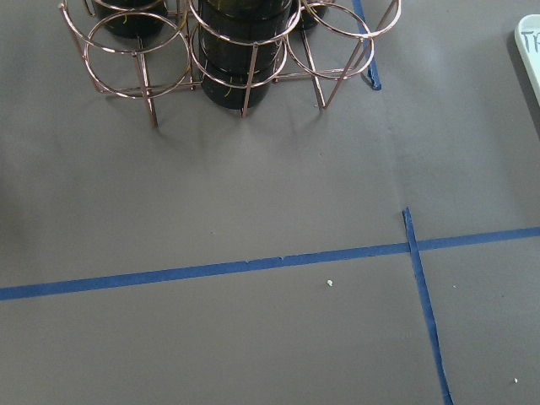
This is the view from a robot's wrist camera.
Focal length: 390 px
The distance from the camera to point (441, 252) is 39.4cm.
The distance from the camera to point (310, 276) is 36.4cm.
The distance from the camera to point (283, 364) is 33.9cm.
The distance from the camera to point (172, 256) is 34.8cm.
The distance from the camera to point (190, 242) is 35.4cm.
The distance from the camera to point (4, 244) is 32.7cm.
